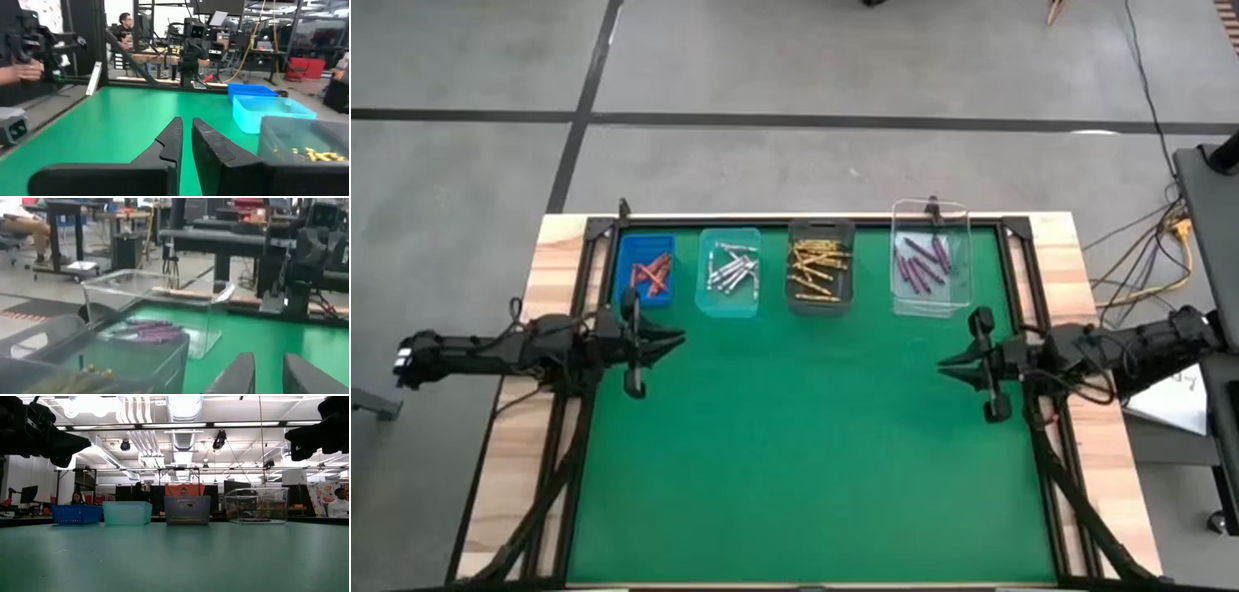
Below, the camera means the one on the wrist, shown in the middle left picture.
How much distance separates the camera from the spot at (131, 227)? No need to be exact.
About 536 cm.
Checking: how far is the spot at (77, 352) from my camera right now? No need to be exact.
About 51 cm.
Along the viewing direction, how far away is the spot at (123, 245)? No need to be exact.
About 446 cm.
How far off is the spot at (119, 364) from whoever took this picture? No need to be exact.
About 49 cm.
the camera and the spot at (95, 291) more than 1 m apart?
No.
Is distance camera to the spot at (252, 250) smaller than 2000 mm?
Yes.
